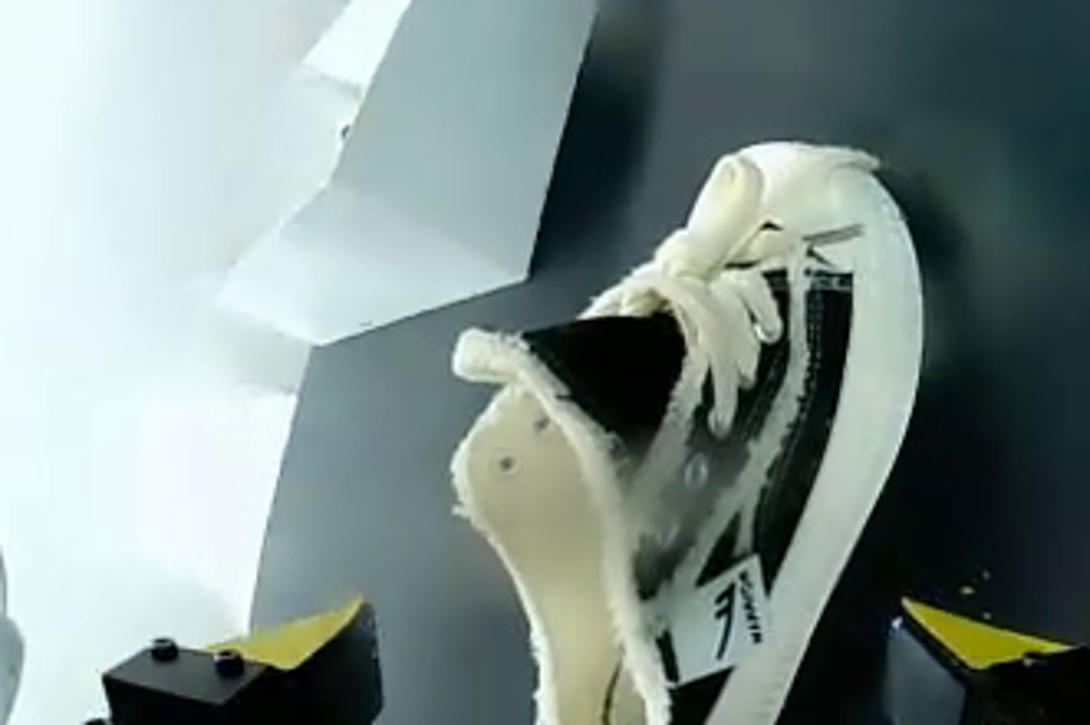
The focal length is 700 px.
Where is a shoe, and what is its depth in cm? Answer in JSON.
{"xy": [676, 463], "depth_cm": 17.8}
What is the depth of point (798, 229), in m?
0.219
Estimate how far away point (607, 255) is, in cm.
37.9
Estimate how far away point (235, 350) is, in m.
1.388
